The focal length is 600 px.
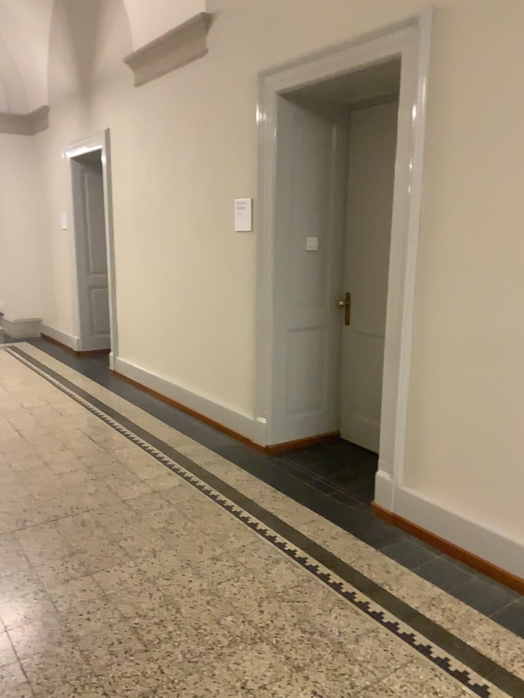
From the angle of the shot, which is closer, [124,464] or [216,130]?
[124,464]

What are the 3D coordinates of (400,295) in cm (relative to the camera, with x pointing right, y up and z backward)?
(69, 27, -299)

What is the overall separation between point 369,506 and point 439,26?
2.43 metres

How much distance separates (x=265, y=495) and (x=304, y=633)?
47.4 inches

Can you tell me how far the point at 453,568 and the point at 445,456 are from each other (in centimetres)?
51

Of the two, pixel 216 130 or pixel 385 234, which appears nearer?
pixel 385 234

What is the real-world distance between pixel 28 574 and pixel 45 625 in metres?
0.40

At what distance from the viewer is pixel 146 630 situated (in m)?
2.31

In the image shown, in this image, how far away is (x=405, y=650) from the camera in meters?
2.21

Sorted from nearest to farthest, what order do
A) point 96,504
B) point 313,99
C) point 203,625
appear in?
1. point 203,625
2. point 96,504
3. point 313,99

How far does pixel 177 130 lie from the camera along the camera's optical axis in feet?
15.7

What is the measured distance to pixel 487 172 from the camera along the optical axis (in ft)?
8.34

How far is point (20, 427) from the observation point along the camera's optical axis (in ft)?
14.9

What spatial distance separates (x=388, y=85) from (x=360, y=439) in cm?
234

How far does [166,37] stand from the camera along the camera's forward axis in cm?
466

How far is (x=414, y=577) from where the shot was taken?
2.65 meters

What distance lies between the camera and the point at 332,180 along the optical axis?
406 cm

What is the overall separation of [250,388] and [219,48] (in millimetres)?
2417

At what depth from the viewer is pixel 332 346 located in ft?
14.0

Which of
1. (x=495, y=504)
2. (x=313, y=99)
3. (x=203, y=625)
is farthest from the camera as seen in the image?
(x=313, y=99)

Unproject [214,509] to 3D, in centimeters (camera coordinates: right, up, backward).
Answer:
(-26, -89, -330)

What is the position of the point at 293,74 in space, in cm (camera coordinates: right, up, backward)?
(18, 162, -349)
